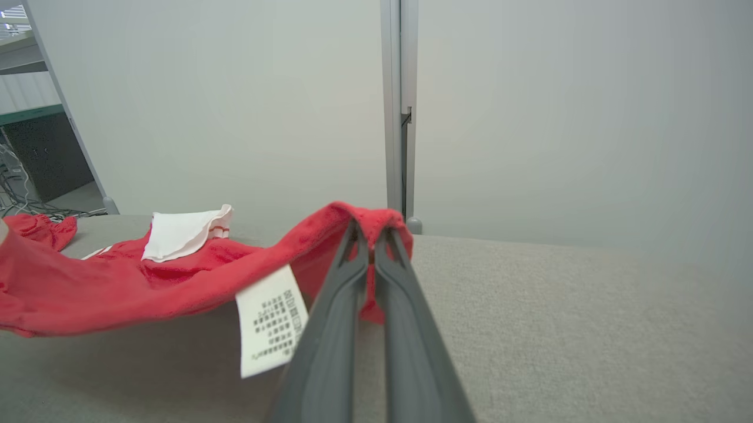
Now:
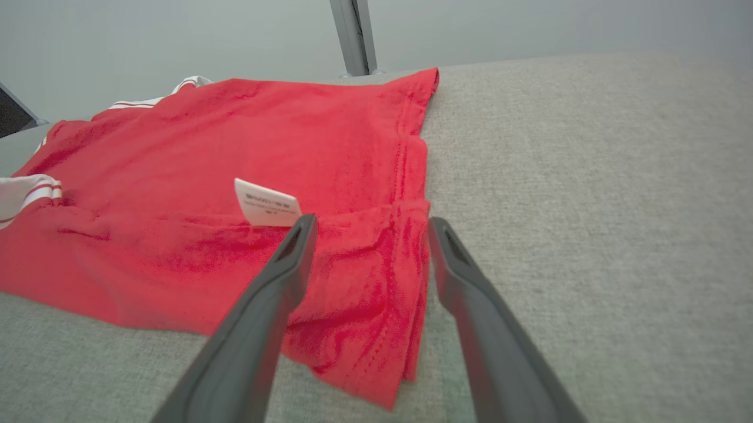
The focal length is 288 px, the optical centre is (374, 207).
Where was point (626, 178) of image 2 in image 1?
[625, 370]
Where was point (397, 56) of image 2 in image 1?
[433, 211]
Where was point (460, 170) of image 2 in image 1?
[507, 344]
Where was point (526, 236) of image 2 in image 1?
[559, 408]
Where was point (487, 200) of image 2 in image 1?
[529, 373]
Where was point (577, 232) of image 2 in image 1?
[595, 410]
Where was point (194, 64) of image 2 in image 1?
[266, 187]
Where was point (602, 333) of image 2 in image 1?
out of view
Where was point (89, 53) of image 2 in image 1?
[183, 162]
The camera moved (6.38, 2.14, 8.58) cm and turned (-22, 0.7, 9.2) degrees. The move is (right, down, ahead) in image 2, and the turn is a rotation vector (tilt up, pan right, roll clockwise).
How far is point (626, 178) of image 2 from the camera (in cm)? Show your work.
In image 1: (625, 370)
Lens distortion: too large to triangulate
Depth ≈ 14.8 cm
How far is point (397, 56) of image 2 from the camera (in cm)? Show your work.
In image 1: (433, 211)
Lens distortion: small
With the camera's turn undone = (433, 211) rotated by (22, -0.7, -9.2) degrees = (424, 86)
Disparity in y = 86 − 56 = 30 px
Pixels from centre = 86 − 207 = -121 px
Depth = (focal length × move down − pixels from centre × move ahead) ÷ disparity = (288 × 2.14 − (-121) × 8.58) ÷ 30 = (616.32 − (-1038.18)) ÷ 30 = 1654.5 ÷ 30 = 55.1 cm
